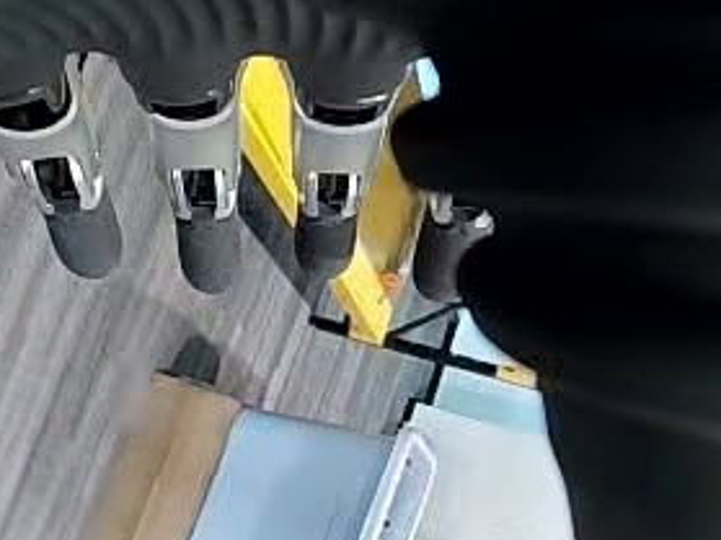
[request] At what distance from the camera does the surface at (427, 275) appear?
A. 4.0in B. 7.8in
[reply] B
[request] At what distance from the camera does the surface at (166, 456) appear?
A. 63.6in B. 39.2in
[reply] B
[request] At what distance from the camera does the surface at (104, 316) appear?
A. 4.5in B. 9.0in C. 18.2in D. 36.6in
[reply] D
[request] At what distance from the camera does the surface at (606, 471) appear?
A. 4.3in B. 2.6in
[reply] B
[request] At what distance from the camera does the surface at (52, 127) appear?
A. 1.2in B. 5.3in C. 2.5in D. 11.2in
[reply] B
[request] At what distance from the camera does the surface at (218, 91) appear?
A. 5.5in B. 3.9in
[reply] A
